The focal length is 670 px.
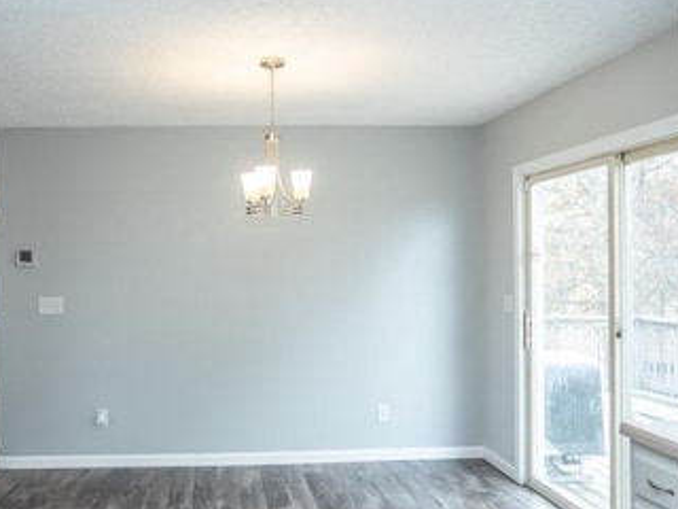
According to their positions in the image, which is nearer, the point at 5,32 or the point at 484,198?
the point at 5,32

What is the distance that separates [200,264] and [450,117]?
206 cm

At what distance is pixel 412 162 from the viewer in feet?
16.8

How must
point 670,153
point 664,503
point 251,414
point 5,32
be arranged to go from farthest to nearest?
point 251,414
point 670,153
point 5,32
point 664,503

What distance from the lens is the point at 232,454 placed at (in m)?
4.82

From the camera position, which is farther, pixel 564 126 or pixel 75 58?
pixel 564 126

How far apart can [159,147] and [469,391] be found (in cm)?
292

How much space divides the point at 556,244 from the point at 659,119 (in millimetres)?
1334

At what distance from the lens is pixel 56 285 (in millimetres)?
4618

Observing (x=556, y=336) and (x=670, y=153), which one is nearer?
(x=670, y=153)

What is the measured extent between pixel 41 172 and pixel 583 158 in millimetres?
3560

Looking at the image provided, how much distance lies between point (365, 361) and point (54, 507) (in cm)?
235

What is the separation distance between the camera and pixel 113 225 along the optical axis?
4695mm

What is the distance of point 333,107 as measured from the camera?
4371 mm

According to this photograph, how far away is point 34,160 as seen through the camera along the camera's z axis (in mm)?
4605

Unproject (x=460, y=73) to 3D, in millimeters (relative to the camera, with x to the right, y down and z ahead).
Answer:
(631, -970, 3698)

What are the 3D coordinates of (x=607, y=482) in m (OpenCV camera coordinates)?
(1.42, 1.23, 3.85)

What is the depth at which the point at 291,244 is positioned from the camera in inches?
194

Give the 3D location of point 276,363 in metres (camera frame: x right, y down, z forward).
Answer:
(-0.47, 0.80, 4.89)

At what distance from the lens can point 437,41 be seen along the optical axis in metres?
3.14

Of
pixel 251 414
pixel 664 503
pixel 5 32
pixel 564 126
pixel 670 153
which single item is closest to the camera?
pixel 664 503

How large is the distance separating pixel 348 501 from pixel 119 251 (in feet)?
7.62

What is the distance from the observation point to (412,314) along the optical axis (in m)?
5.08
